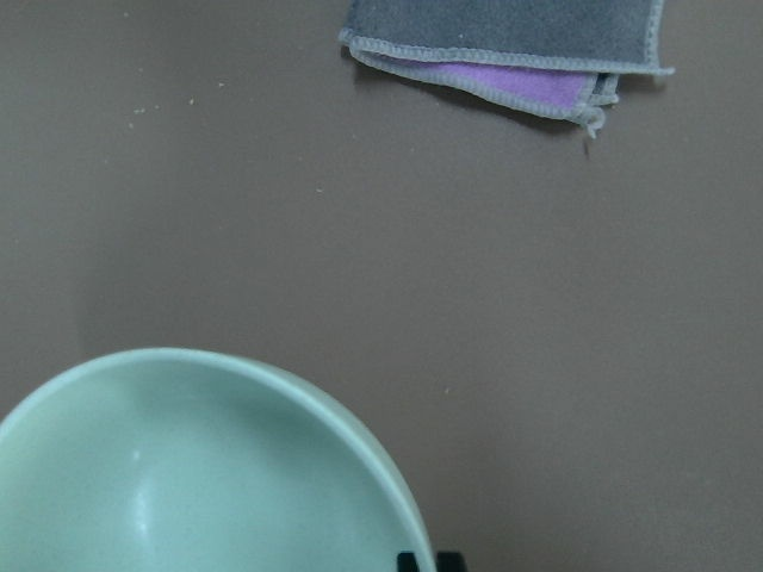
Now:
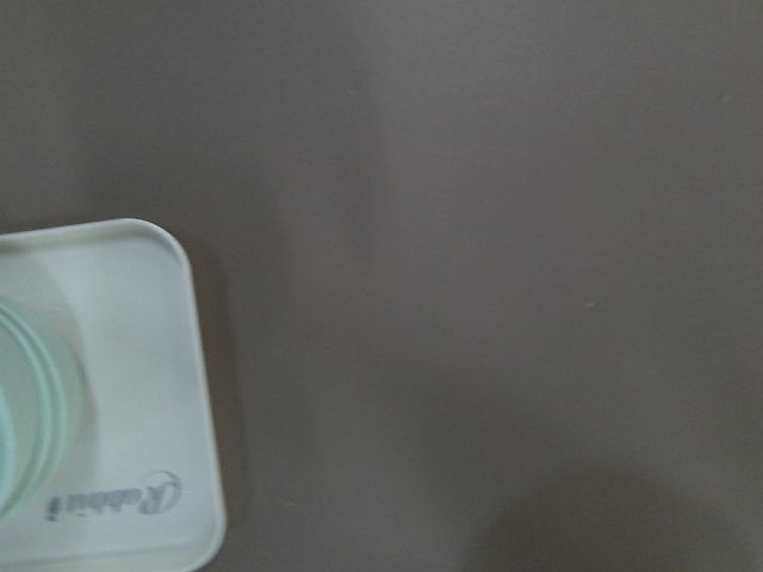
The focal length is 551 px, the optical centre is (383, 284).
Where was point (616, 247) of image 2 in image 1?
out of view
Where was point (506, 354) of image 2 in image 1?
out of view
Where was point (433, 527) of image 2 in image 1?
out of view
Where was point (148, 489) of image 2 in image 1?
out of view
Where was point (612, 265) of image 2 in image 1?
out of view
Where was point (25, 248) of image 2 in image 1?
out of view
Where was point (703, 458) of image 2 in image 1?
out of view
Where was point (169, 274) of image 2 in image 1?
out of view
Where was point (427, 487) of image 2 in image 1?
out of view
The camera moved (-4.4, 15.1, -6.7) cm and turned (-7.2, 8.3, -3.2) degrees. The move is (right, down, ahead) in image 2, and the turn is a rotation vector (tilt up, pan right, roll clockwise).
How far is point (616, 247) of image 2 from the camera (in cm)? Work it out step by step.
Match in image 1: out of view, so can't triangulate
Estimated depth ≈ 32.7 cm
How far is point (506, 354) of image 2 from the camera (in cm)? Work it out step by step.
Match in image 1: out of view, so can't triangulate
Estimated depth ≈ 33.5 cm
